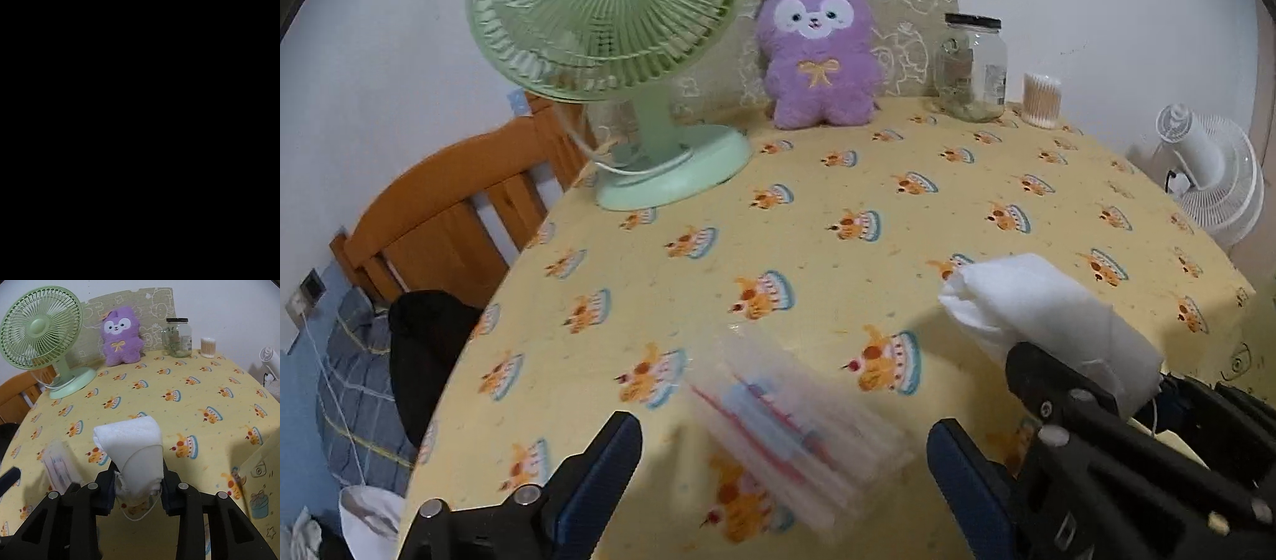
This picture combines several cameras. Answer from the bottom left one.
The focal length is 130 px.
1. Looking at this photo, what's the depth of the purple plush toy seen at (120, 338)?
35.8 cm
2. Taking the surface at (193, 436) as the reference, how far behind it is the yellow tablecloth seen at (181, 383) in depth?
10.1 cm
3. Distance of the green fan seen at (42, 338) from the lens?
18.5 cm
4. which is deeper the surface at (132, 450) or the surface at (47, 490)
the surface at (47, 490)
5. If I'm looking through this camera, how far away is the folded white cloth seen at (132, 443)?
9.4 cm
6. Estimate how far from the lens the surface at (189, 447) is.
15.9 cm
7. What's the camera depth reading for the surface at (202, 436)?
16.8 cm
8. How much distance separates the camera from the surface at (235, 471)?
12.2 cm
